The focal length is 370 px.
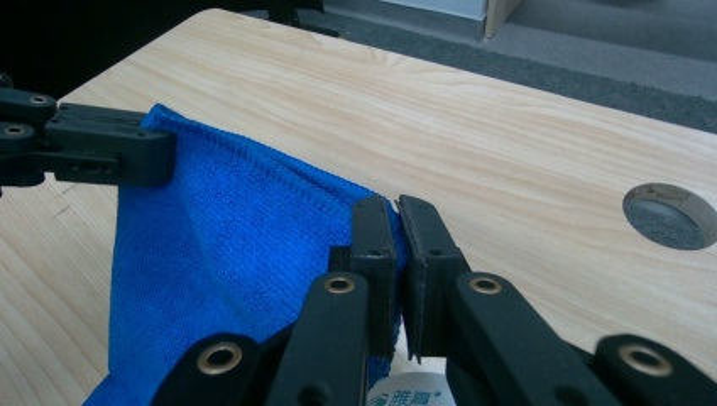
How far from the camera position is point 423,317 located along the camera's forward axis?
3.04 inches

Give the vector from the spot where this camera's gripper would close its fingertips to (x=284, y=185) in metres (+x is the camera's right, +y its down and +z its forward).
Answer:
(-0.034, -0.012, 0.015)

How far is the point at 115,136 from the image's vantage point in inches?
5.17

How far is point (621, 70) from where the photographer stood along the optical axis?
1.162m

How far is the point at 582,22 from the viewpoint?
4.397 ft

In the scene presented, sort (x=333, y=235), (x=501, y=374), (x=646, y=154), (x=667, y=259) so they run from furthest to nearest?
1. (x=646, y=154)
2. (x=667, y=259)
3. (x=333, y=235)
4. (x=501, y=374)

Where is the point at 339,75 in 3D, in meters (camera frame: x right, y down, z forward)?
(-0.018, -0.124, 0.358)

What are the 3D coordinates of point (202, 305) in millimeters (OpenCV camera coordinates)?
(-53, 35, 126)

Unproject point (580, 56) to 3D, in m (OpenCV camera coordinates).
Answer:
(0.753, -0.492, 1.232)

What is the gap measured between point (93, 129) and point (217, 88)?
26.4 centimetres

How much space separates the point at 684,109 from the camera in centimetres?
103.3

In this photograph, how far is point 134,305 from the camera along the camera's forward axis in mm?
143

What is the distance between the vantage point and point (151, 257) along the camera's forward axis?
141 millimetres

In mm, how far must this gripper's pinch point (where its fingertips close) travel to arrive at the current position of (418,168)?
168

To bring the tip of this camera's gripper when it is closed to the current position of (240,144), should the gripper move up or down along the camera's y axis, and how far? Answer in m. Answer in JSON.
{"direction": "up", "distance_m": 0.028}

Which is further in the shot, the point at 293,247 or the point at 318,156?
the point at 318,156

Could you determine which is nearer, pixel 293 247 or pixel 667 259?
pixel 293 247

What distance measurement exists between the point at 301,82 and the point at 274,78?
0.032 meters

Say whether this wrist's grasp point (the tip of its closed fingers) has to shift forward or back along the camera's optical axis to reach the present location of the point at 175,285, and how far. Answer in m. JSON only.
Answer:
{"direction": "forward", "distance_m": 0.022}

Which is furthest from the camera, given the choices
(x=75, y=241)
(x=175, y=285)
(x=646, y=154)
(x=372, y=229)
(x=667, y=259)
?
(x=75, y=241)

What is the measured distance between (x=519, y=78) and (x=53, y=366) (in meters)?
1.323

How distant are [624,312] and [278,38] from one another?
40.9 cm

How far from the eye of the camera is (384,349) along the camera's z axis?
80 mm

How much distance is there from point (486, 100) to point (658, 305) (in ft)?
0.619

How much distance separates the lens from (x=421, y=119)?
12.01 inches

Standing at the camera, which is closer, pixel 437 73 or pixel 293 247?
pixel 293 247

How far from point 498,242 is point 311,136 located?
17.1 cm
